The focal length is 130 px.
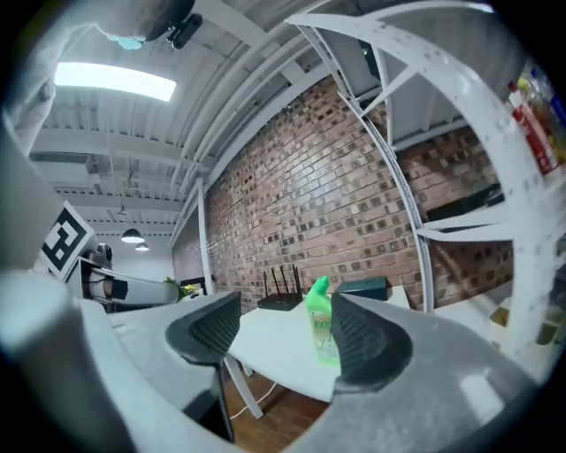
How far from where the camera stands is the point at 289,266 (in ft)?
3.10

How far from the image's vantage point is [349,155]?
691 mm

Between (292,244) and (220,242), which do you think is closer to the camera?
(292,244)

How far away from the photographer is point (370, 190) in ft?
2.05

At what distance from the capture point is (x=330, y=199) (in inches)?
30.28

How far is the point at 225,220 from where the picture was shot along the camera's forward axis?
158.7 cm

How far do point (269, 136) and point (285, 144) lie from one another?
10.50 inches

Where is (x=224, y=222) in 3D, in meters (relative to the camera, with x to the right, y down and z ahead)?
(-0.752, -0.061, 1.603)

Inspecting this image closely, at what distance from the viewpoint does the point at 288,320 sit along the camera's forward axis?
537mm

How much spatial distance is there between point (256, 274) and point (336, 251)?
77.3 centimetres

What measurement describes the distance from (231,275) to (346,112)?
1866mm

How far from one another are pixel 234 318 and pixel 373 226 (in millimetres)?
732

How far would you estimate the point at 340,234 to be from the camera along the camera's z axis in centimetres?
72.8

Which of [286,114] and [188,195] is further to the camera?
[188,195]

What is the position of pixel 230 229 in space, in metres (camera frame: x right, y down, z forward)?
(-0.621, 0.026, 1.491)

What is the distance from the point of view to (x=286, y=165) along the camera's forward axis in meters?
0.99

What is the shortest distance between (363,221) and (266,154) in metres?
1.00

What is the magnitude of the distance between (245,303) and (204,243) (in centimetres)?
98.5

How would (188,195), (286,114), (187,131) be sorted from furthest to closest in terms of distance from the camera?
(188,195), (187,131), (286,114)

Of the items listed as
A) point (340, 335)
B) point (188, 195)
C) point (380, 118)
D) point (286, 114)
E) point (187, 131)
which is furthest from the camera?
point (188, 195)

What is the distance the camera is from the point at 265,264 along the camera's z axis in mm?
1103

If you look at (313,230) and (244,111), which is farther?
(244,111)

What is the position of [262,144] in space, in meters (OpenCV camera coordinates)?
(-0.214, -0.820, 1.194)
